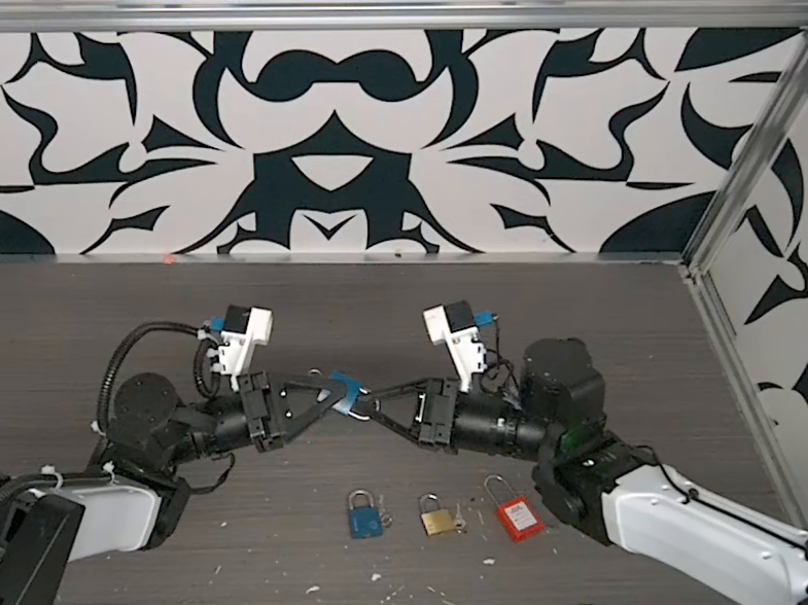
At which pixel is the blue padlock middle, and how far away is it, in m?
(366, 521), 0.950 m
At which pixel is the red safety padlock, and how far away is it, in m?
(518, 526), 0.936 m
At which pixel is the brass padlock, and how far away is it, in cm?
(435, 519), 96.5 cm
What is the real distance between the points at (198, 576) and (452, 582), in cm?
29.9
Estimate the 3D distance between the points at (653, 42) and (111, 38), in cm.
69.8
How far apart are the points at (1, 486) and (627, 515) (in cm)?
47.2
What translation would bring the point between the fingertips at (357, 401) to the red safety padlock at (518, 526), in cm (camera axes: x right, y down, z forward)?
20.5, 16.1, 15.4
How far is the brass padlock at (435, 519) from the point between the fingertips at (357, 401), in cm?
26.7
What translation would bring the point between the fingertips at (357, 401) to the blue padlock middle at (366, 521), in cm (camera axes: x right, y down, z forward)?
2.5, 15.8, 16.9
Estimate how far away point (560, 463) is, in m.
0.685
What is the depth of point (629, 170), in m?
1.166
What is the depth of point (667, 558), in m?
0.591
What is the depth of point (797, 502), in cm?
103.8
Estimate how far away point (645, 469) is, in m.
0.635
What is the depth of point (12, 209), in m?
1.204
